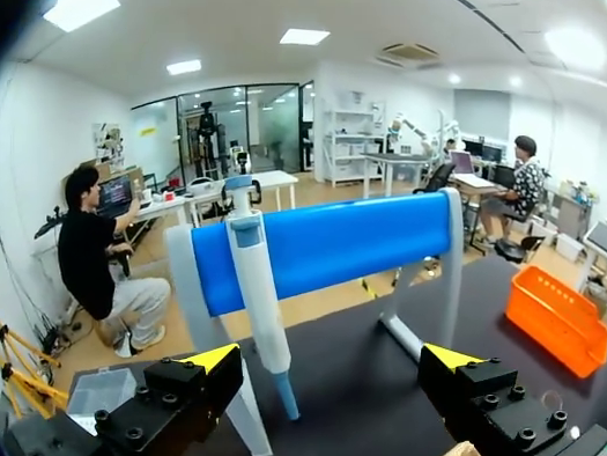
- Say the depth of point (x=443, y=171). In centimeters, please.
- 141.2 centimeters or so.
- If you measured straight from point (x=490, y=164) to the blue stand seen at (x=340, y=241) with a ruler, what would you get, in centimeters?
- Best guess: 518.0 centimeters.
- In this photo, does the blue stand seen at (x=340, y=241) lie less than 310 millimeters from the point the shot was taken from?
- Yes.
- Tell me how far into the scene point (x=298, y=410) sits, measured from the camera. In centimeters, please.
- The depth is 27.0 centimeters.
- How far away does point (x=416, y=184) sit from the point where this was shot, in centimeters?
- Roughly 410.3 centimeters from the viewpoint.
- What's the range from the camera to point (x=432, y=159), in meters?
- 2.457 meters from the camera.
